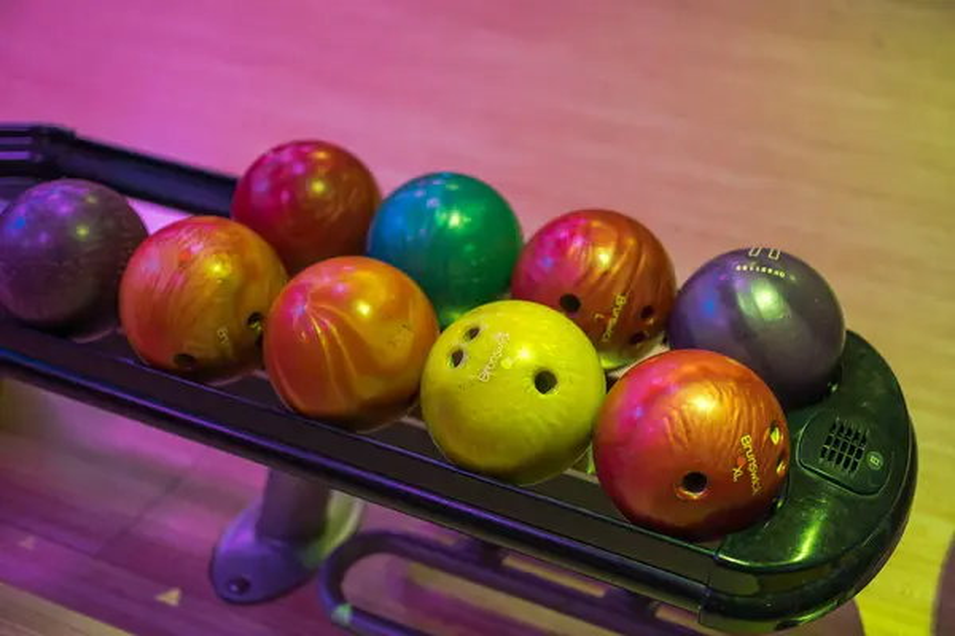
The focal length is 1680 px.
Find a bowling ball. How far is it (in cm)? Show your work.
Location: (691, 445)
Opposite edges: (600, 414), (785, 476)
Span in pixels = √((785 − 600)² + (476 − 414)²) = 195 px
Physical span ≈ 22.5 cm
Distance = focal length × physical span ÷ span in pixels = 1680 × 22.5 ÷ 195 = 193.8 cm
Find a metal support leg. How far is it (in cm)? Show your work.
Location: (282, 539)
Opposite edges: (215, 590), (341, 493)
Span in pixels = √((341 − 215)² + (590 − 493)²) = 159 px
Physical span ≈ 23.0 cm
Distance = focal length × physical span ÷ span in pixels = 1680 × 23.0 ÷ 159 = 243.0 cm
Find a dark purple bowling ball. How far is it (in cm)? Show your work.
Location: (764, 320)
Opposite edges: (688, 280), (838, 360)
Span in pixels = √((838 − 688)² + (360 − 280)²) = 170 px
Physical span ≈ 21.2 cm
Distance = focal length × physical span ÷ span in pixels = 1680 × 21.2 ÷ 170 = 209.5 cm
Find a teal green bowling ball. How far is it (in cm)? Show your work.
Location: (449, 240)
Opposite edges: (385, 199), (510, 282)
Span in pixels = √((510 − 385)² + (282 − 199)²) = 150 px
Physical span ≈ 19.7 cm
Distance = focal length × physical span ÷ span in pixels = 1680 × 19.7 ÷ 150 = 220.6 cm
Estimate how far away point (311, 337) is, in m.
2.020
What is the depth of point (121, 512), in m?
2.503
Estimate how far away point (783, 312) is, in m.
2.090
